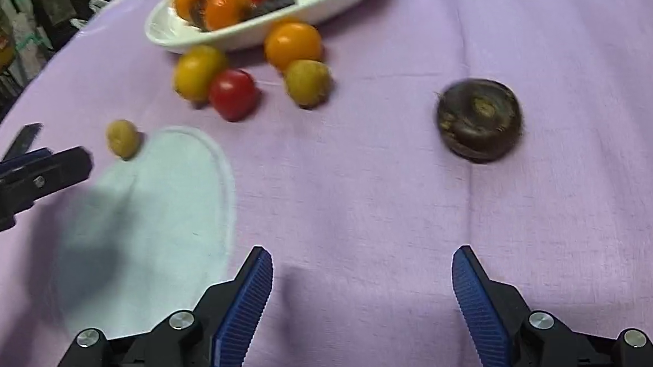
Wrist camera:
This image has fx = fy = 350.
Which image half, right or left, should the arm drop a lid in so it shares a side with the dark wrinkled fruit at x=478, y=112?
Answer:
Right
If a flashlight at the dark wrinkled fruit at x=478, y=112 were aimed straight at the red tomato at x=235, y=94, which way across the photo would its beam point, left or right?
Answer:
Left
